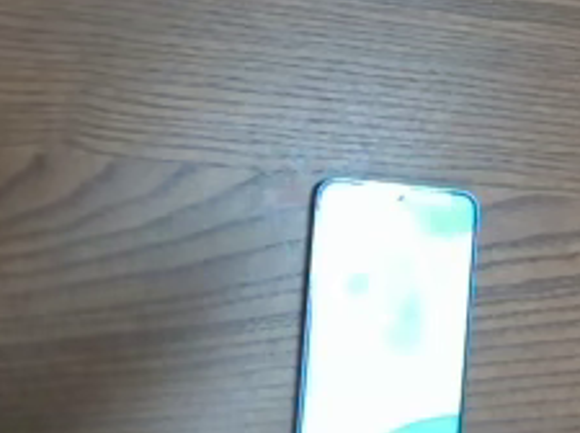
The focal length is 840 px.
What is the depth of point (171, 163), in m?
0.364
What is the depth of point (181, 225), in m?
0.364
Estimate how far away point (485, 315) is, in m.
0.392
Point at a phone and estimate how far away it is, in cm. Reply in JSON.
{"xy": [393, 230], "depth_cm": 37.4}
